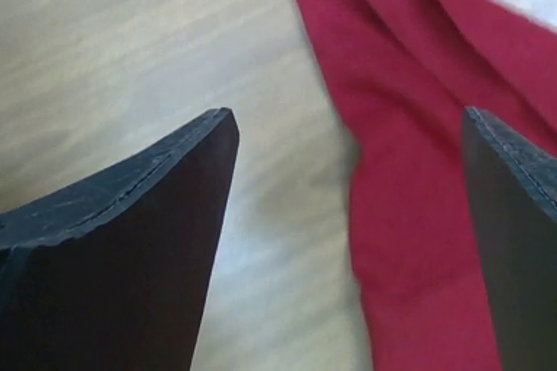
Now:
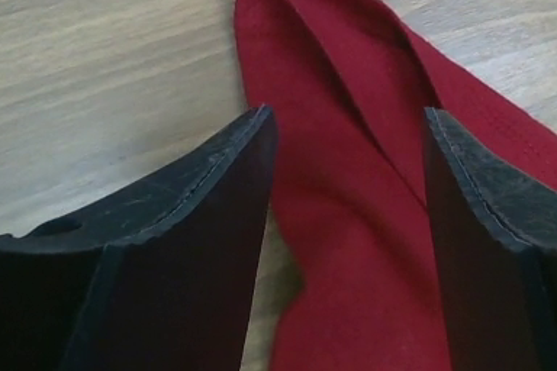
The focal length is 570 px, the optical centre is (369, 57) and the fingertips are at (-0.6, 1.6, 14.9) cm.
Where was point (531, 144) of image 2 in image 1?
[531, 46]
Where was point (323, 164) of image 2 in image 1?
[367, 69]
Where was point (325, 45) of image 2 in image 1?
out of view
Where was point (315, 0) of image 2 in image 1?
out of view
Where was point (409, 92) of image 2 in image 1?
[426, 9]
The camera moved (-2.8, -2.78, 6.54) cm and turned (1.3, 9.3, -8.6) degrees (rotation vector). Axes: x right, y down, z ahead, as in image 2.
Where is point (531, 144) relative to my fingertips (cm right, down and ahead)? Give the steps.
Match in image 1: (531, 46)
Lens distortion: small
Corrected for the turn = (531, 46) rotated by (-1.3, -9.3, 8.6) degrees = (434, 76)
Shift in x = 434 - 531 = -97 px
Pixels from centre = 434 - 369 = 65 px
Depth = (focal length × move right - pixels from centre × move ahead) / shift = (570 × (-2.8) - 65 × 6.54) / (-97) = (-1596 - 425.1) / (-97) = -2021.1 / (-97) = 20.8 cm
Right of the camera = (x - centre x) × depth / focal length = (531 - 369) × 20.8 / 570 = 5.9 cm
Down from the camera = (y - centre y) × depth / focal length = (144 - 57) × 20.8 / 570 = 3.2 cm
From the fingertips = (right, down, depth) - fingertips = (5.9, 3.2, 20.8) - (-0.6, 1.6, 14.9) = (6.5, 1.6, 5.9) cm
Between the fingers? no
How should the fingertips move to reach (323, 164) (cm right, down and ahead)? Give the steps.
Match in image 1: (367, 69)
Lens distortion: small
Corrected for the turn = (367, 69) rotated by (-1.3, -9.3, 8.6) degrees = (271, 75)
Shift in y = 75 - 164 = -89 px
Pixels from centre = 75 - 57 = 18 px
Depth = (focal length × move down - pixels from centre × move ahead) / shift = (570 × (-2.78) - 18 × 6.54) / (-89) = (-1584.6 - 117.72) / (-89) = -1702.32 / (-89) = 19.1 cm
Right of the camera = (x - centre x) × depth / focal length = (323 - 369) × 19.1 / 570 = -1.5 cm
Down from the camera = (y - centre y) × depth / focal length = (164 - 57) × 19.1 / 570 = 3.6 cm
From the fingertips = (right, down, depth) - fingertips = (-1.5, 3.6, 19.1) - (-0.6, 1.6, 14.9) = (-0.9, 2.0, 4.2) cm
Between the fingers? no
